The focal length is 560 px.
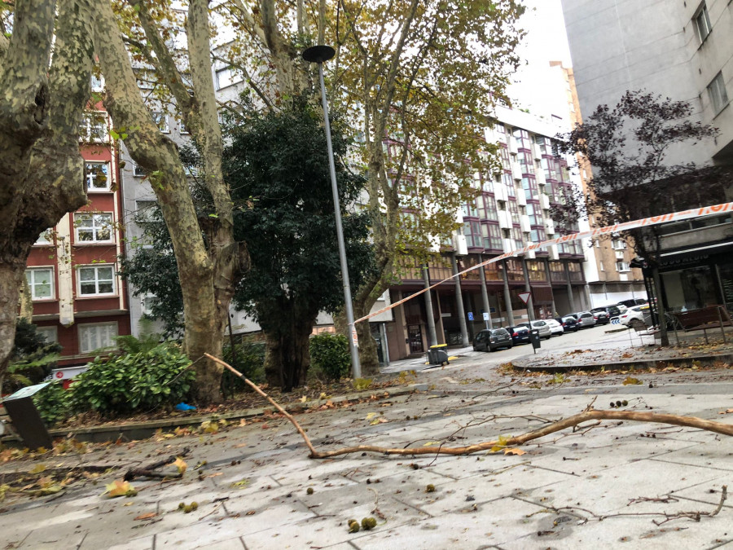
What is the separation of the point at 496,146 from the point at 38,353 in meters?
17.3

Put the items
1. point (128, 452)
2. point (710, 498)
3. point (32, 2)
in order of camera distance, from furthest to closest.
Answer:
point (128, 452) → point (32, 2) → point (710, 498)

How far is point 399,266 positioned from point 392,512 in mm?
23075

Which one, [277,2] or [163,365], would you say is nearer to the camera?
[163,365]

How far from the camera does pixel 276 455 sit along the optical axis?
6027mm

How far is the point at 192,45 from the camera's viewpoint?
13234 millimetres

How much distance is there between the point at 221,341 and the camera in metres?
12.0

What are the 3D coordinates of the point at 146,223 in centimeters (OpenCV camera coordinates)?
(-682, -159, 1727)

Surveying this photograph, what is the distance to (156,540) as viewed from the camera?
3367 millimetres

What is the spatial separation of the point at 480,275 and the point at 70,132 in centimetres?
5108

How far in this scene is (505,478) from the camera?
3738mm

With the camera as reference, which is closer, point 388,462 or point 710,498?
point 710,498

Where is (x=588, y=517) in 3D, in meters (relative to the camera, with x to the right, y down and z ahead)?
(1.10, 1.21, 2.77)

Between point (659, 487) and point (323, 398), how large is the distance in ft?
28.1

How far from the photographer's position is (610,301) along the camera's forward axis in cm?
7612

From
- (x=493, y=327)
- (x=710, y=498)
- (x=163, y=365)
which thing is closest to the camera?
(x=710, y=498)

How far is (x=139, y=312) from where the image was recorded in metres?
32.2

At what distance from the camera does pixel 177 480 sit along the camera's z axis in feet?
17.3

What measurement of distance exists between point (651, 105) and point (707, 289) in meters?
7.36

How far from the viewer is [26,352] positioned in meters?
17.2

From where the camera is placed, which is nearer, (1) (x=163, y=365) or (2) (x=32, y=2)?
(2) (x=32, y=2)

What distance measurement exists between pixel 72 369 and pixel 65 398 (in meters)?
21.3

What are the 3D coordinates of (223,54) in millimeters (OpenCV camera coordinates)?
(-7118, -10991, 27781)
